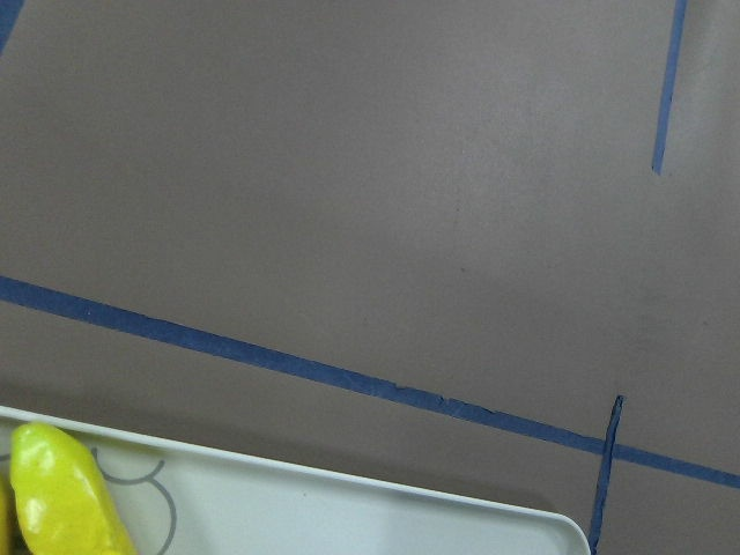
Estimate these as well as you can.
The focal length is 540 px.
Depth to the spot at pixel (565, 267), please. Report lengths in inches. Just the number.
14.0
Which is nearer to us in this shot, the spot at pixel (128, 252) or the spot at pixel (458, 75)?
spot at pixel (128, 252)
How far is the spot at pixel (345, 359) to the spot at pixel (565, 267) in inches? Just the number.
6.5
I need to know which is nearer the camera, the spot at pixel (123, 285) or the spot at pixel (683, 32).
spot at pixel (123, 285)
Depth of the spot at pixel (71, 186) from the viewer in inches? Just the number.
9.6
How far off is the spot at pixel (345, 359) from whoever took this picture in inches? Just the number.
11.4
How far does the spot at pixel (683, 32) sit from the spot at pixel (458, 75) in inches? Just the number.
8.9
